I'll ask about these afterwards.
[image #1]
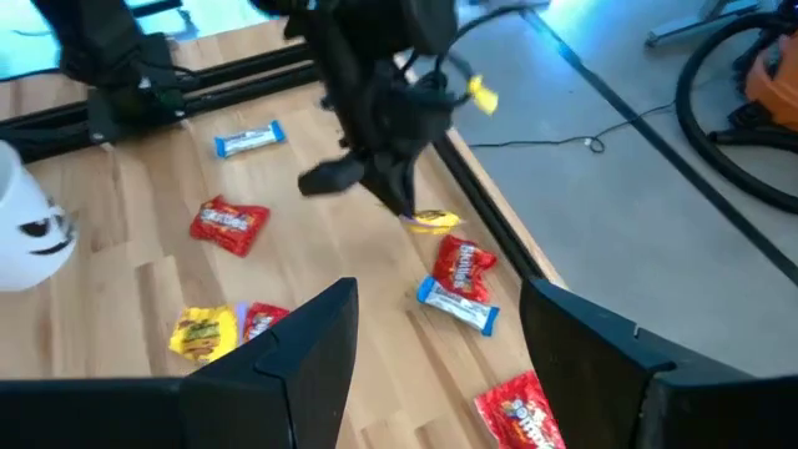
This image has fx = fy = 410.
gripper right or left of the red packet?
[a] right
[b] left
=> [a] right
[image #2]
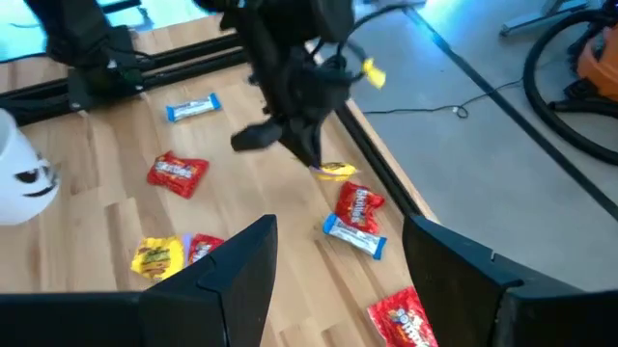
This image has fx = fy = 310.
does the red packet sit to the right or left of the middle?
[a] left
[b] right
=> [a] left
